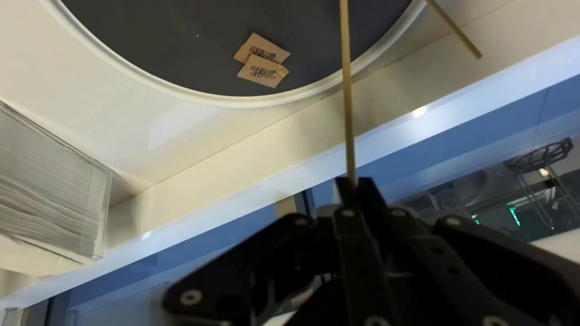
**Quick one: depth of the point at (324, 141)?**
Close to 55.6 cm.

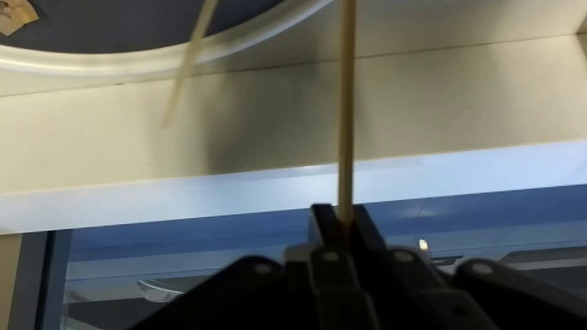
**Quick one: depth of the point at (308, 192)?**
Close to 44.0 cm.

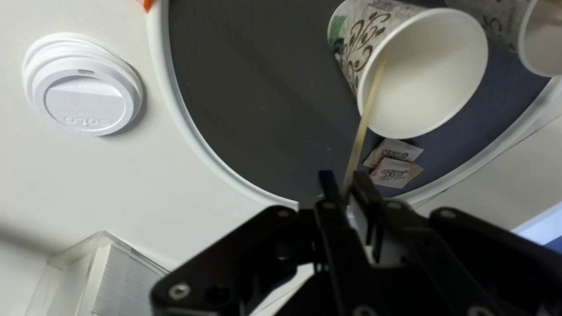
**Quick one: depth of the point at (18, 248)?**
Close to 41.0 cm.

